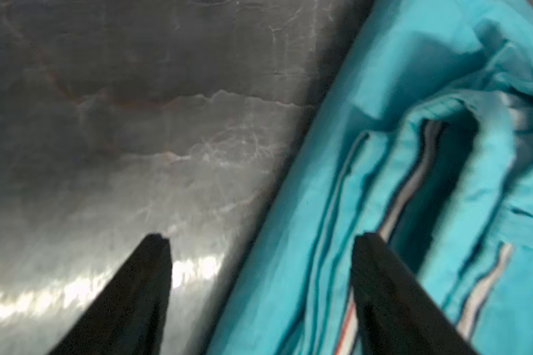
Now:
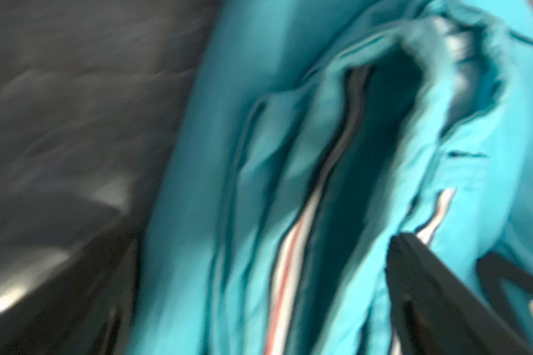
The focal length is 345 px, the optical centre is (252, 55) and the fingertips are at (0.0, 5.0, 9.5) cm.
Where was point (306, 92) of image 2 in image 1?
[394, 134]
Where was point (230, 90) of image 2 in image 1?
[342, 124]
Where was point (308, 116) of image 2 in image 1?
[392, 150]
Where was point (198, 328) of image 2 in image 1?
[299, 287]
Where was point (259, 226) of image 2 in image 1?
[351, 224]
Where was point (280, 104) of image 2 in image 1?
[375, 139]
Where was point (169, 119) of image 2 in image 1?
[292, 137]
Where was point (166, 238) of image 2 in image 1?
[286, 215]
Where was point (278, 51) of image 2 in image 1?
[380, 103]
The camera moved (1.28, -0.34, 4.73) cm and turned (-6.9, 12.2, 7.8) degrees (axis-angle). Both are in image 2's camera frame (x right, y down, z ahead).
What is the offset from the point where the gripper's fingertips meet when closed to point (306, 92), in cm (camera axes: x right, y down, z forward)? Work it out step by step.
In image 1: (394, 134)
Lens distortion: small, but non-square pixels can throw off triangulation
Estimated depth ≈ 9.5 cm
Right of the camera = (x − centre x) × depth / focal length = (306 − 252) × 9.5 / 345 = 1.5 cm
Down from the camera = (y − centre y) × depth / focal length = (92 − 55) × 9.5 / 345 = 1.0 cm
From the fingertips = (right, down, depth) − fingertips = (1.5, 1.0, 9.5) − (0.0, 5.0, 9.5) = (1.5, -4.0, 0.0) cm
If I closed now, would that point be between the fingertips? no
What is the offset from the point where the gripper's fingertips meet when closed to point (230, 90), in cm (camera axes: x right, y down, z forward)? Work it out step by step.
In image 1: (342, 124)
Lens distortion: small
Corrected for the turn = (342, 124) rotated by (6.9, -12.2, -7.8) degrees = (271, 73)
Disparity in x = 271 − 230 = 41 px
Pixels from centre = 271 − 252 = 19 px
Depth = (focal length × move right − pixels from centre × move ahead) / disparity = (345 × 1.28 − 19 × 4.73) / 41 = (441.6 − 89.87) / 41 = 351.73 / 41 = 8.6 cm
Right of the camera = (x − centre x) × depth / focal length = (230 − 252) × 8.6 / 345 = -0.5 cm
Down from the camera = (y − centre y) × depth / focal length = (90 − 55) × 8.6 / 345 = 0.9 cm
From the fingertips = (right, down, depth) − fingertips = (-0.5, 0.9, 8.6) − (0.0, 5.0, 9.5) = (-0.5, -4.1, -0.9) cm
If I closed now, would that point be between the fingertips? no
